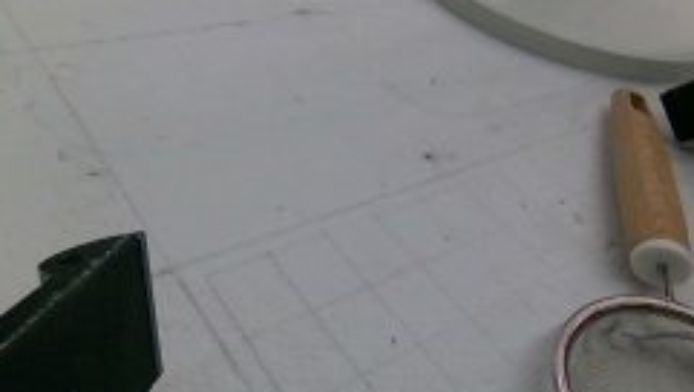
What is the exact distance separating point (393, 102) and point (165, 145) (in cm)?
9.6

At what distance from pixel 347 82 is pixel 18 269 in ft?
0.493

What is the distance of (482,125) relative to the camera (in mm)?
263

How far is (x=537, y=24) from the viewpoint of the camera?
12.76 inches

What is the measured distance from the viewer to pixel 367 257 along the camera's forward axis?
194 mm

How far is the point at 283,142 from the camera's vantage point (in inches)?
9.13

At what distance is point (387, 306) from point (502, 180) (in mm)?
83

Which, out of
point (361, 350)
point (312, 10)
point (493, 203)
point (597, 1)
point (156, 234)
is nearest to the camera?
point (361, 350)

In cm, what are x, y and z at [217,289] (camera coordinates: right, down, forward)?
(-3.6, 2.6, 17.5)

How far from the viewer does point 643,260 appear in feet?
0.631

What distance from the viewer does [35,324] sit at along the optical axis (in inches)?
2.63

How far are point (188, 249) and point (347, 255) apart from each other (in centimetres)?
4.7

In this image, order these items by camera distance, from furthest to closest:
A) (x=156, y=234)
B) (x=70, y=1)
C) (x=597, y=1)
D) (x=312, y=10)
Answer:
(x=597, y=1) → (x=312, y=10) → (x=70, y=1) → (x=156, y=234)

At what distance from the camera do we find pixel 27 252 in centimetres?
17.6

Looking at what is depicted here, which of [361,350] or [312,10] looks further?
[312,10]

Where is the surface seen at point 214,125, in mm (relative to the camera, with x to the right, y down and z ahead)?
(-48, -25, 233)

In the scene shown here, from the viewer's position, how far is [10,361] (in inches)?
2.49

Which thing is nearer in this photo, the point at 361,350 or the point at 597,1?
the point at 361,350

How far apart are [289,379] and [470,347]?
52 millimetres

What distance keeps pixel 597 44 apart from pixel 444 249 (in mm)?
179

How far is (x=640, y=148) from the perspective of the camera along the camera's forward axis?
236mm

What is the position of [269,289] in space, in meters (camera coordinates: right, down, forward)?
(-0.022, 0.027, 0.178)

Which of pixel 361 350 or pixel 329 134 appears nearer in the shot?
pixel 361 350
